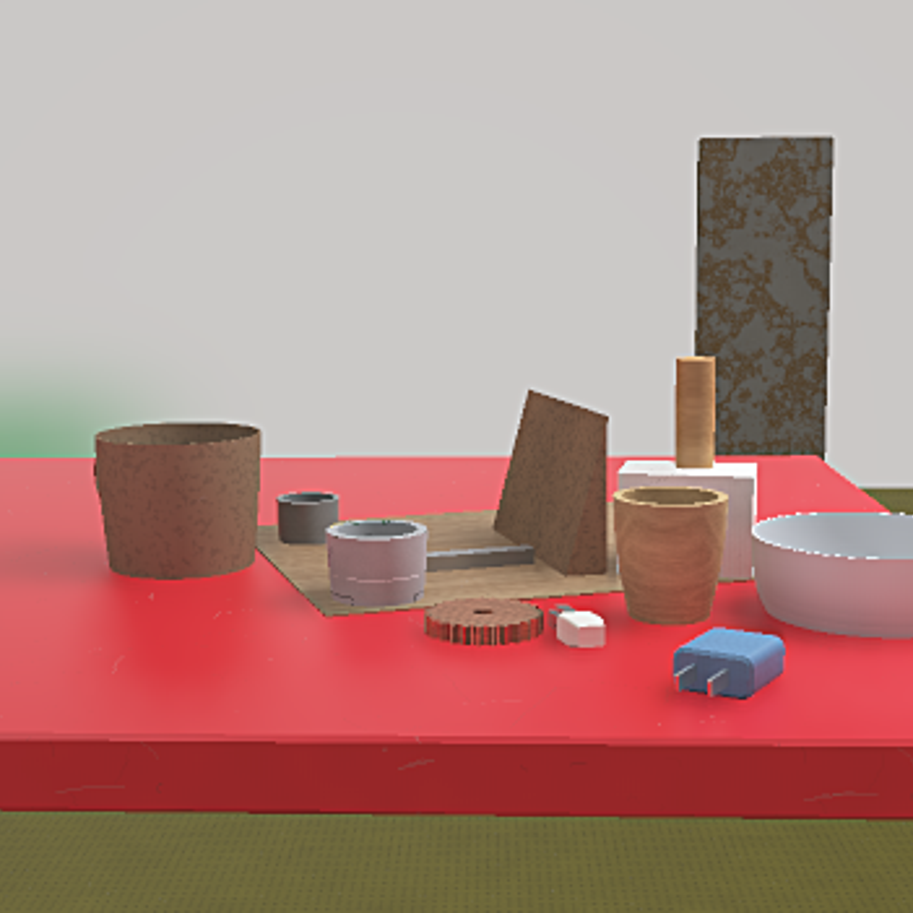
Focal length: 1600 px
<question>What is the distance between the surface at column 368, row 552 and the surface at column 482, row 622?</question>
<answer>Approximately 0.076 metres</answer>
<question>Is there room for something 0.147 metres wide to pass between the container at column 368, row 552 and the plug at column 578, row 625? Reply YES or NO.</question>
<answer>NO</answer>
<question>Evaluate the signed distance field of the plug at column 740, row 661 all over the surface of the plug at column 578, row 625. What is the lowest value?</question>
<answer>Approximately 0.046 metres</answer>
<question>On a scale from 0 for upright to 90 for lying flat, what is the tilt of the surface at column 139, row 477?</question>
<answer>Approximately 3 degrees</answer>
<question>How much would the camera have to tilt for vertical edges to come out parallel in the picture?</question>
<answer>Approximately 9 degrees</answer>
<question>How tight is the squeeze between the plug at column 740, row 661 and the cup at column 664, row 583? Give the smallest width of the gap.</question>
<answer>Approximately 0.060 metres</answer>
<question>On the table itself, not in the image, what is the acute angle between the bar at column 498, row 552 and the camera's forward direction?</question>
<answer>Approximately 72 degrees</answer>
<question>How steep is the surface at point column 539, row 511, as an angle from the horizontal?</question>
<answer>Approximately 75 degrees</answer>
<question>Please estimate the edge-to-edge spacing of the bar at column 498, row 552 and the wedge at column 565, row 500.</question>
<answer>Approximately 0.005 metres</answer>
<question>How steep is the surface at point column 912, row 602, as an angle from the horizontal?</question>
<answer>Approximately 81 degrees</answer>
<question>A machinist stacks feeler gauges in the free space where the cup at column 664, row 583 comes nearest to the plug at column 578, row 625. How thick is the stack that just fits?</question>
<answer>Approximately 0.030 metres</answer>
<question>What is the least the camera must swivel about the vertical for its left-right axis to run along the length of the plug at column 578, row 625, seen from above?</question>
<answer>Approximately 71 degrees</answer>
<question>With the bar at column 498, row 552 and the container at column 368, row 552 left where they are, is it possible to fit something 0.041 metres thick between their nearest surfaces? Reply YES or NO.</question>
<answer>NO</answer>
